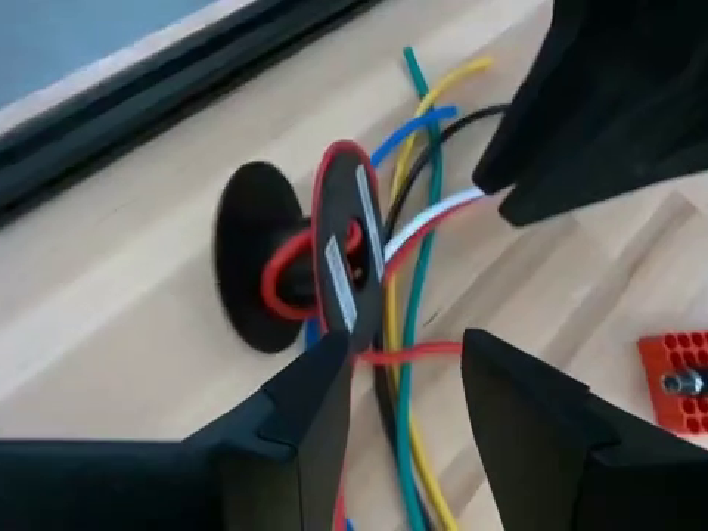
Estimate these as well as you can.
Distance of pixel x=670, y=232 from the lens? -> About 25.6 cm.
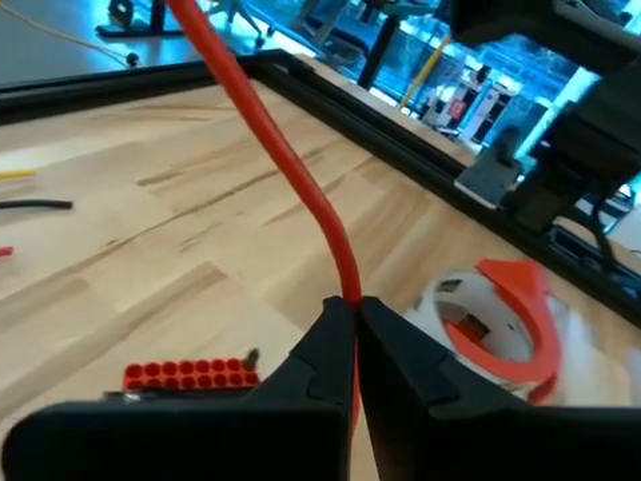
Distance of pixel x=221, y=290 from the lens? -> About 27.0 cm.
